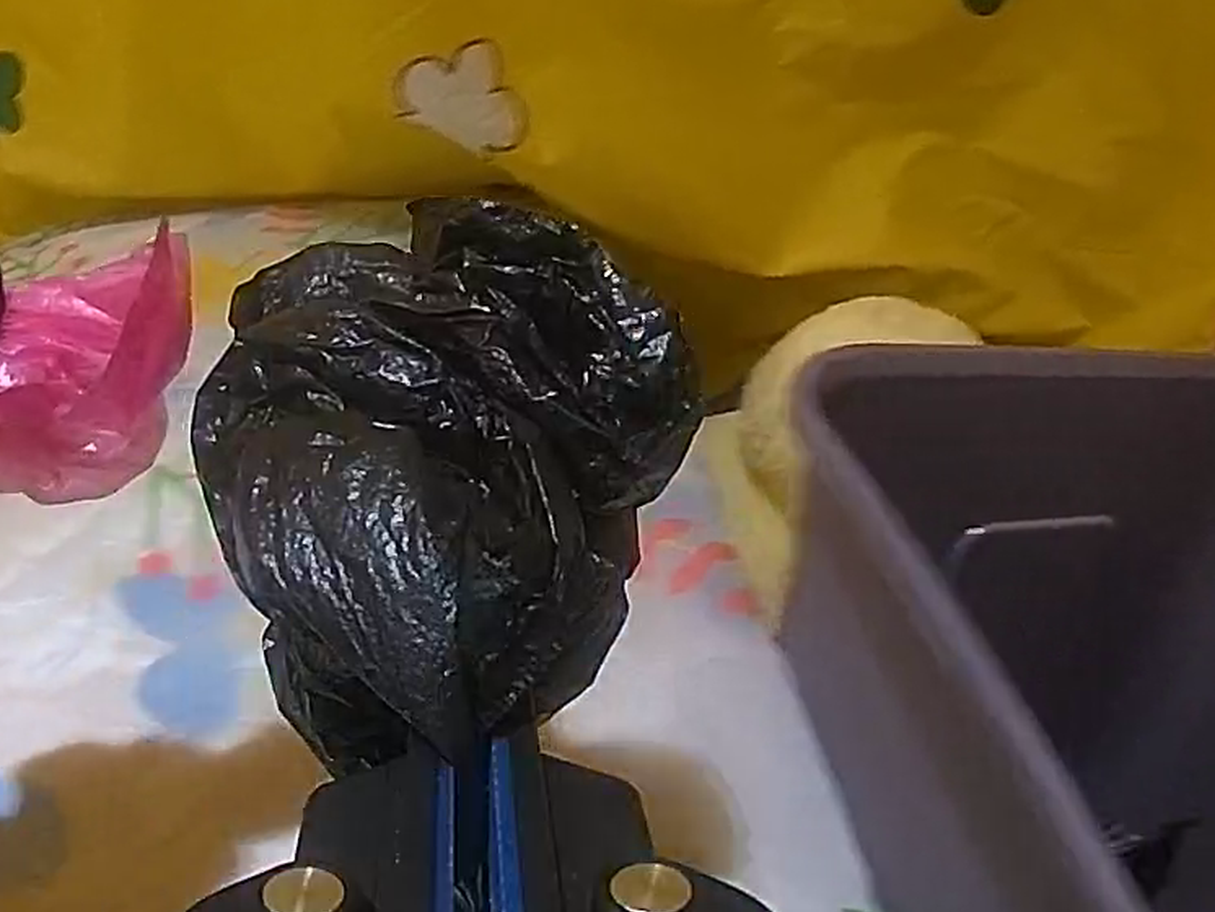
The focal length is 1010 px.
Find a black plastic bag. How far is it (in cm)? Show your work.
Location: (432, 435)
Opposite edges: (228, 564), (698, 387)
Size in the image = √((698 - 228)² + (564 - 387)²) = 502 px
Physical size ≈ 6.4 cm
Depth = focal length · physical size / size in the image = 1010 · 6.4 / 502 = 12.9 cm
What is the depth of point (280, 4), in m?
0.409
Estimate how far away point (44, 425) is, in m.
0.144
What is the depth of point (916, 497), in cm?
28.1
